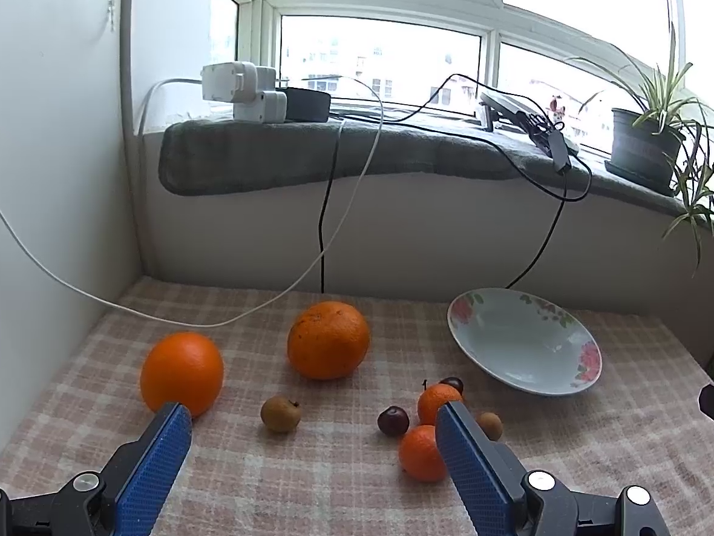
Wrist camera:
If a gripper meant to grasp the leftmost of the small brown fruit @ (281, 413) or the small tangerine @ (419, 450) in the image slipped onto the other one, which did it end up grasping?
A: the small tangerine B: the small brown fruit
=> A: the small tangerine
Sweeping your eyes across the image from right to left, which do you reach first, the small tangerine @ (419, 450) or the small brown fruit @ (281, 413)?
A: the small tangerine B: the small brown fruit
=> A: the small tangerine
